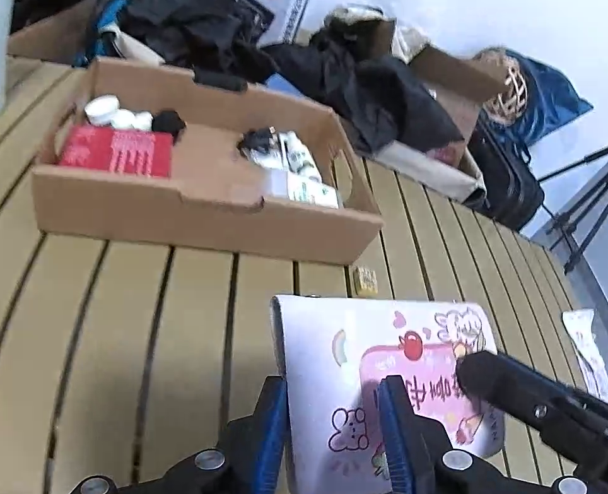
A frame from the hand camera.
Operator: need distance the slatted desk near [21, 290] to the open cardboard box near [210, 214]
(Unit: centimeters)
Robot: About 17.0 cm
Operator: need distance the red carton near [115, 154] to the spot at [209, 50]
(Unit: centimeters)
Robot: About 34.0 cm
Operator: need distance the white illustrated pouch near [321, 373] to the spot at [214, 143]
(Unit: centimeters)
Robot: About 39.1 cm
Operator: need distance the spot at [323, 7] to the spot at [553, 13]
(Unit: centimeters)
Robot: About 68.2 cm
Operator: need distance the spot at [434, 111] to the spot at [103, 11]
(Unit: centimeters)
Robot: About 58.4 cm
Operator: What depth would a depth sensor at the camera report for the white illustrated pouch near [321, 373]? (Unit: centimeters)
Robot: About 12.2 cm
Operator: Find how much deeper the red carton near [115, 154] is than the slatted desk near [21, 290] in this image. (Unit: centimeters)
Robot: About 7.8 cm
